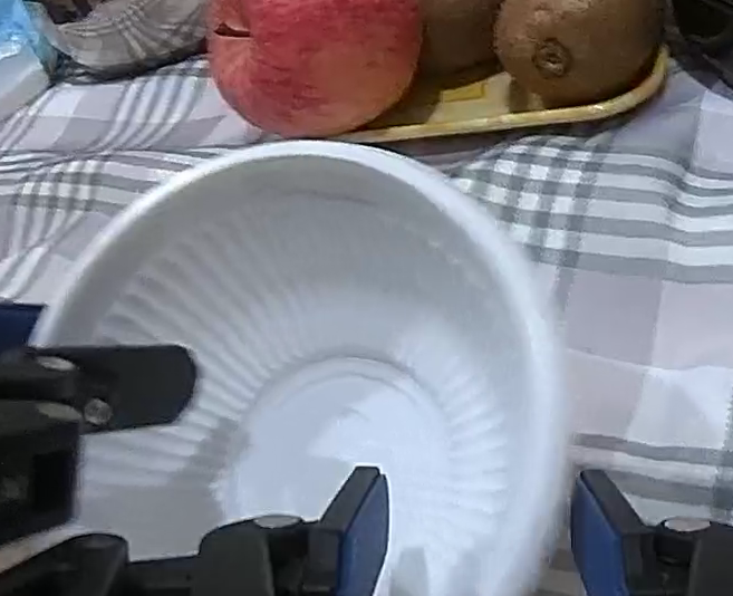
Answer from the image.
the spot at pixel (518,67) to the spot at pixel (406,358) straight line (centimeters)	13.6
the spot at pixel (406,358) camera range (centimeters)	18.7
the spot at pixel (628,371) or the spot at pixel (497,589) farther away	spot at pixel (628,371)
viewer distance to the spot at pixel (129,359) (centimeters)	17.7
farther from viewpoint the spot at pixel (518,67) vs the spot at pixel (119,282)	spot at pixel (518,67)
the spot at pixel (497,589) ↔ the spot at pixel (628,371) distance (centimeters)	10.0
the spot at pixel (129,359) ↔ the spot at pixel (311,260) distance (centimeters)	4.7
